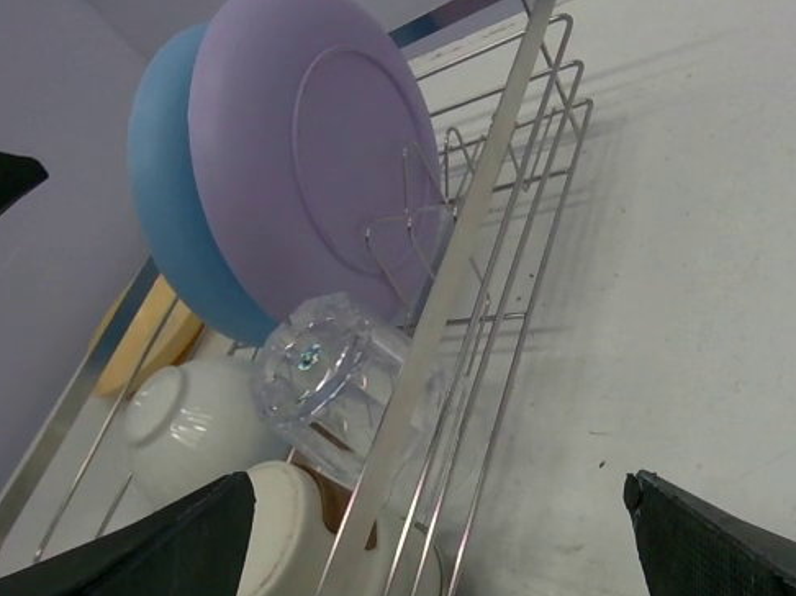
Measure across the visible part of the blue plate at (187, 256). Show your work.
True span ~ 14.9 cm
Edge pixels: (155, 54), (222, 331)
Apparent span = sqrt((222 - 155)**2 + (331 - 54)**2) = 285 px
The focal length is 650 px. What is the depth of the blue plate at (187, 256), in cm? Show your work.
Distance from the camera = focal length * true span / apparent span = 650 * 14.9 / 285 = 34.0 cm
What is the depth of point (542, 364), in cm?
35.6
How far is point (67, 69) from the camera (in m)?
0.806
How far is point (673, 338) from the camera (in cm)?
31.7
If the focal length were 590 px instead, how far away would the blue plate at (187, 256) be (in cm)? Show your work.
Distance from the camera = focal length * true span / apparent span = 590 * 14.9 / 285 = 30.8 cm
